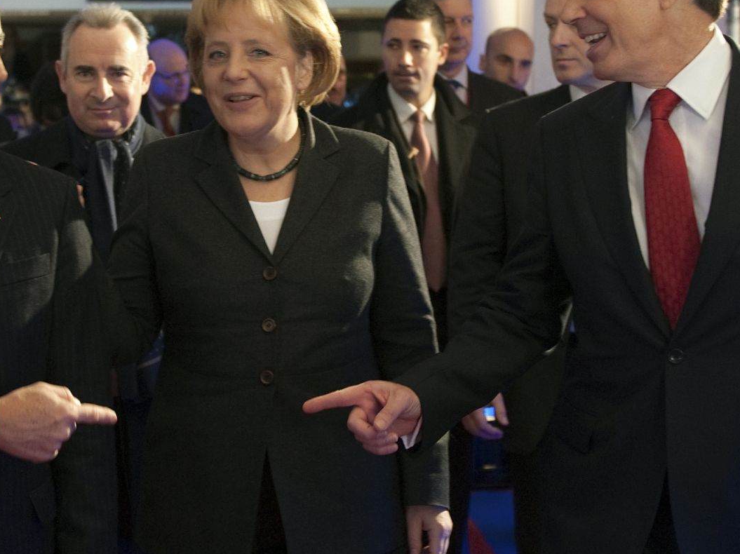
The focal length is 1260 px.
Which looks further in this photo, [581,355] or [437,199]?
[437,199]

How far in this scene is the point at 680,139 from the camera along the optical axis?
208 cm

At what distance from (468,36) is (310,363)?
10.9ft

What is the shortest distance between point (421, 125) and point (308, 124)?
1.72 metres

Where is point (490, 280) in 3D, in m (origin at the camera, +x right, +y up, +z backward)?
(0.30, -0.01, -3.19)

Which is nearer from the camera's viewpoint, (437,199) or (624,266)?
(624,266)

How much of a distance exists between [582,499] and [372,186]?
2.33 ft

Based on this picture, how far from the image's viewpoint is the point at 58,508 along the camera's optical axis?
2051 mm

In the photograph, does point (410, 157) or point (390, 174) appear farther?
point (410, 157)

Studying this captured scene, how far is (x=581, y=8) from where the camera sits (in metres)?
2.12

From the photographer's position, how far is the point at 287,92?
7.79 ft

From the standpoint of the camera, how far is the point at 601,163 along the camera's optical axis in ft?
7.00

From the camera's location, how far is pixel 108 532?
6.73 ft

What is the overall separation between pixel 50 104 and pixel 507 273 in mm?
2961

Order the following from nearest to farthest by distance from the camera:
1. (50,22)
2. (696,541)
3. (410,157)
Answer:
(696,541)
(410,157)
(50,22)

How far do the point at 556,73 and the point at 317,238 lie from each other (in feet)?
4.21

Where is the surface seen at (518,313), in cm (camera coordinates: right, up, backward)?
(27, -7, -230)

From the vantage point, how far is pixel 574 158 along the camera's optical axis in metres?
2.17

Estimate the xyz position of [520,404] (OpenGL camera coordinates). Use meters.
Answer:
(0.39, -0.33, -3.24)

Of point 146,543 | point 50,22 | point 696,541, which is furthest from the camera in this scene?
point 50,22

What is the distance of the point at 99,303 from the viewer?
6.89 ft

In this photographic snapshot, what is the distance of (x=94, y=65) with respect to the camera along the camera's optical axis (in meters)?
3.39

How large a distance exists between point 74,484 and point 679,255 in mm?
1047
